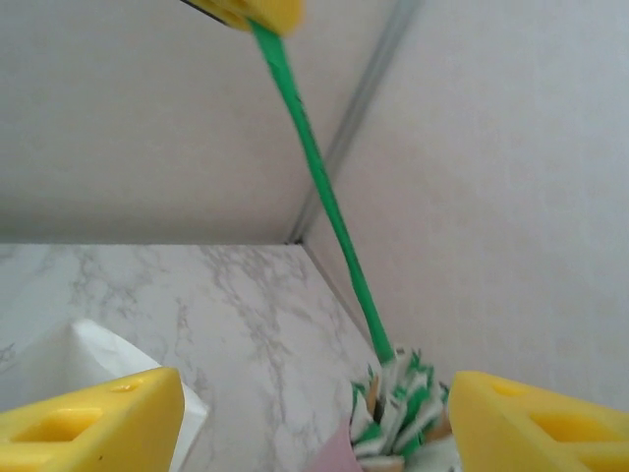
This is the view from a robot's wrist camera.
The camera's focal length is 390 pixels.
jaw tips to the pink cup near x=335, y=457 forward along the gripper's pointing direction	195 millimetres.
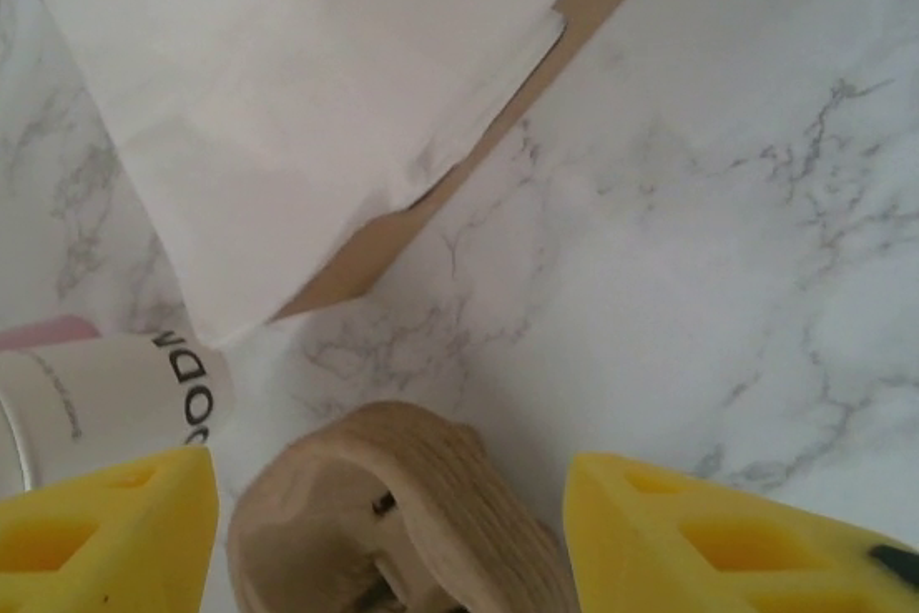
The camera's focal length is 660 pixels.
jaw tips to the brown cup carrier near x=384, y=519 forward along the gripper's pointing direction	99 millimetres.
